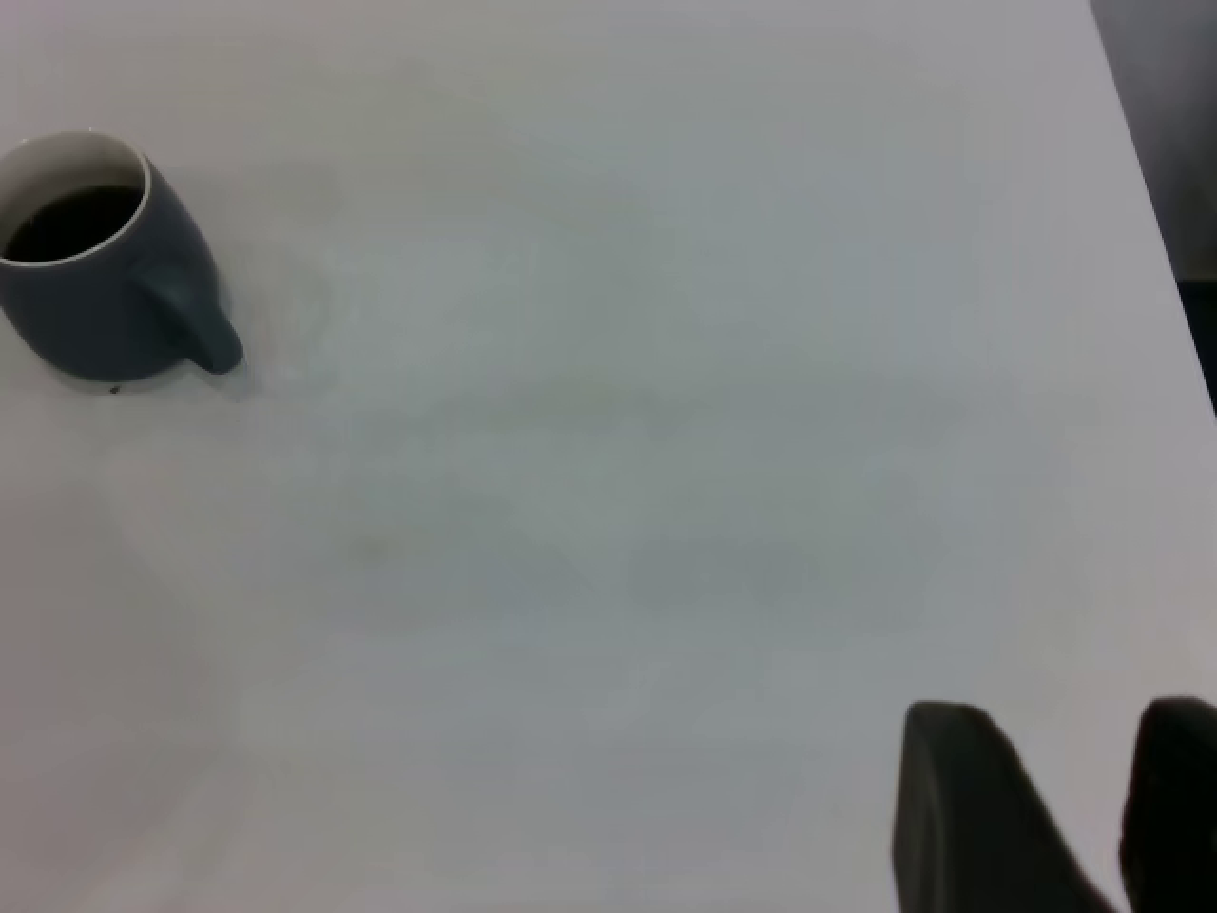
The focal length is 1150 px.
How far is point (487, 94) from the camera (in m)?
0.656
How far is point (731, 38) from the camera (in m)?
0.682
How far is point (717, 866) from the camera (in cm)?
45.1
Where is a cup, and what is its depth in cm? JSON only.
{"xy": [96, 286], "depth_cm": 50.0}
